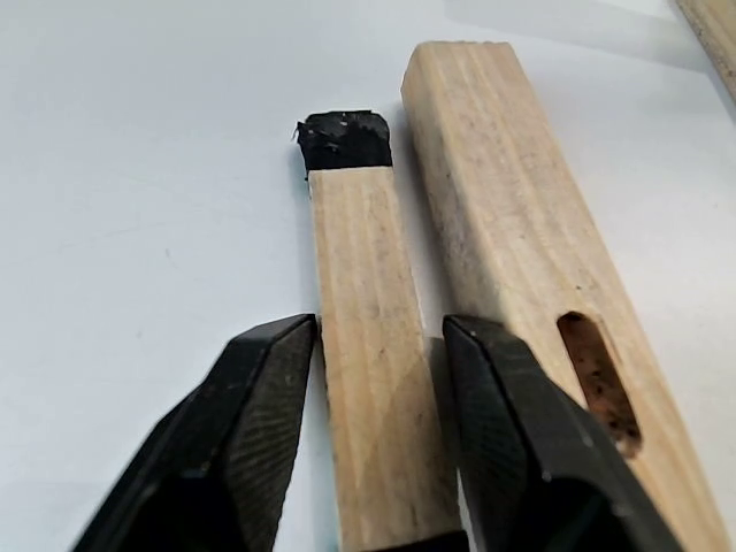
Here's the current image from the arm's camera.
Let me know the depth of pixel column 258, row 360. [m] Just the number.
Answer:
0.070
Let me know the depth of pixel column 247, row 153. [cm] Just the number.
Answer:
12.2
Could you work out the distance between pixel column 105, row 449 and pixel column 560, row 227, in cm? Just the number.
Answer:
12.9
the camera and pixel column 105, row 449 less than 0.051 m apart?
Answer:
No.
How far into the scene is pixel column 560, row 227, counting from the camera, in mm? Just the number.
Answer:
94
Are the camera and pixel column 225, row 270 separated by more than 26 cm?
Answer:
No.
